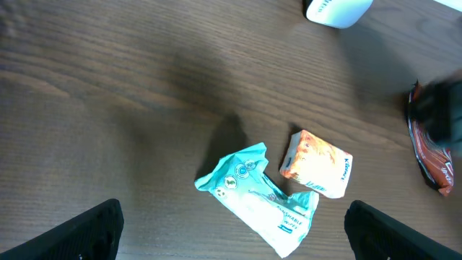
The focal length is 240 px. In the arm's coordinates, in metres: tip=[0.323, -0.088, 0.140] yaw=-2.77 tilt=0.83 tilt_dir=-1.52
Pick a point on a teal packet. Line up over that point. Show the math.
Teal packet: at (276, 214)
Where the gripper would land: (181, 210)
Error right in the image ≈ 0.079 m
Error up in the image ≈ -0.002 m
Image right, in the arm's axes = (cos(yaw), sin(yaw)) = (cos(-2.77), sin(-2.77)) = (-0.932, -0.363)
Image up, in the arm's axes = (-sin(yaw), cos(yaw)) = (0.363, -0.932)
Move = error right · image right + error up · image up = 0.079 · (-0.932, -0.363) + (-0.002) · (0.363, -0.932) = (-0.074, -0.027) m
New position = tip + move = (0.323, -0.088) + (-0.074, -0.027) = (0.249, -0.115) m
Length of the move = √((-0.074)² + (-0.027)²) = 0.079 m
Lined up before moving (within 0.02 m)? 0.079 ≥ 0.02, so no
